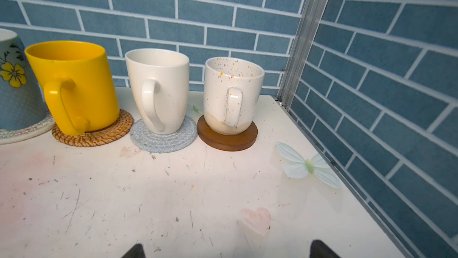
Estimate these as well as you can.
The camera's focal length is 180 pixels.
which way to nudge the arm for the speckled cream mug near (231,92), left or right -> Right!
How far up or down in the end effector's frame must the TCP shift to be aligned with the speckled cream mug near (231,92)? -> Go 0.045 metres up.
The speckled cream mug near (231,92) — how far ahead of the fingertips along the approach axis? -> 0.162 metres from the fingertips.
